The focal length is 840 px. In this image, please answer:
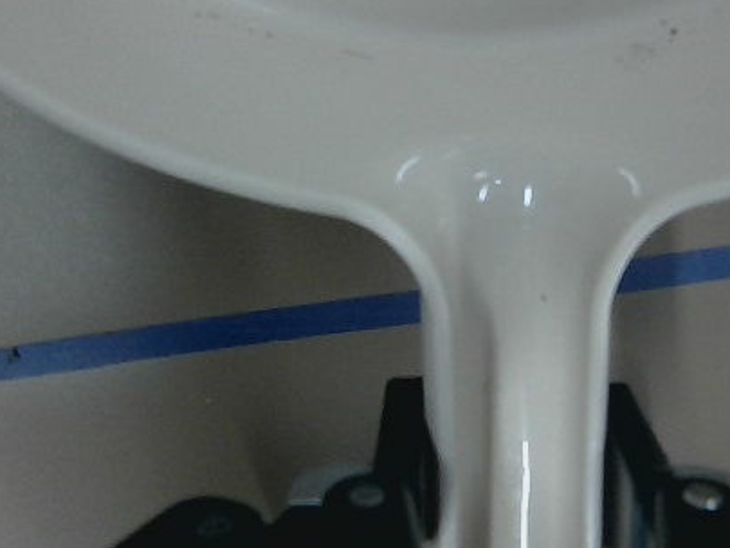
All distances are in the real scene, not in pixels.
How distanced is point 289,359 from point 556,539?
0.352 feet

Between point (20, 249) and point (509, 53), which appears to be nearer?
point (509, 53)

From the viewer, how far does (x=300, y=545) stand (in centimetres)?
10.5

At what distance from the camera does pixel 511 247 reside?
0.484ft

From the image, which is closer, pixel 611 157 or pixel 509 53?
pixel 611 157

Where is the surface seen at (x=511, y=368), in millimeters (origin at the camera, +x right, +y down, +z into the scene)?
(25, 16, 142)

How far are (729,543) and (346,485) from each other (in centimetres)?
4.8

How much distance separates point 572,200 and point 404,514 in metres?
0.07

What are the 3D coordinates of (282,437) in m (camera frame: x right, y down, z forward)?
(-0.023, 0.046, 0.244)

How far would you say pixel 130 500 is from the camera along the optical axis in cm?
25.6

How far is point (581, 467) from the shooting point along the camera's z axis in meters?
0.14

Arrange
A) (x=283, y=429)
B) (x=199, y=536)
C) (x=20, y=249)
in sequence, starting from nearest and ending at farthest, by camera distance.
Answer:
(x=199, y=536) → (x=20, y=249) → (x=283, y=429)

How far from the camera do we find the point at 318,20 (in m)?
0.18

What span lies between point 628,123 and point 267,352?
11.7cm

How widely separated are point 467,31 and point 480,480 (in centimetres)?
9.6

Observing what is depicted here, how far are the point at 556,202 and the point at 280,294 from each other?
3.69 inches

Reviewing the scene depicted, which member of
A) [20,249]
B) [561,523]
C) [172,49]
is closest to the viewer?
[561,523]

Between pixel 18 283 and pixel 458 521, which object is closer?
pixel 458 521

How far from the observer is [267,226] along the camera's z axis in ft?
0.70

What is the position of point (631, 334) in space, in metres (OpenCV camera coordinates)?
(0.072, 0.016, 0.223)

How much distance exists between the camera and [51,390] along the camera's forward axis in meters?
0.24

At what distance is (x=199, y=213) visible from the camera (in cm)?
21.3

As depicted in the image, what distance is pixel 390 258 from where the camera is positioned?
0.708 ft
